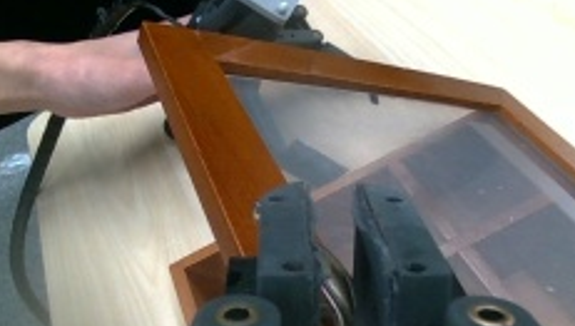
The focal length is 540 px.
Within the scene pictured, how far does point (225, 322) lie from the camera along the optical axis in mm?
69

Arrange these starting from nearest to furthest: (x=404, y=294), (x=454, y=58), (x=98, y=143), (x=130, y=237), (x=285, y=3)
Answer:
(x=404, y=294), (x=285, y=3), (x=130, y=237), (x=454, y=58), (x=98, y=143)

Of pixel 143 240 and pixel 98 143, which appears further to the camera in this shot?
pixel 98 143

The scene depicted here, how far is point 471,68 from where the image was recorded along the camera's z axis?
1.307 feet

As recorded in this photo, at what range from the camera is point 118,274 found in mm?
351

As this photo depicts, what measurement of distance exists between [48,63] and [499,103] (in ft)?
0.896

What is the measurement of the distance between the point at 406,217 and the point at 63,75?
0.294 meters

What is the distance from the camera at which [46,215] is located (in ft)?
1.344

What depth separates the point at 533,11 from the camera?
16.65 inches

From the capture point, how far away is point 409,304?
3.06 inches

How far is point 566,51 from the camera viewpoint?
385mm

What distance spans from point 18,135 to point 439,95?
1738 millimetres

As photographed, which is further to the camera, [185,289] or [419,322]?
[185,289]

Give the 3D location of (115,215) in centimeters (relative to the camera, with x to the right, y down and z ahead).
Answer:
(-12.4, 3.8, 38.9)

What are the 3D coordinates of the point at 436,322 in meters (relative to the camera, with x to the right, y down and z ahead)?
(0.022, 0.023, 0.078)

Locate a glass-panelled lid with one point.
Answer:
(451,197)

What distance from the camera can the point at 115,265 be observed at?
0.357 meters
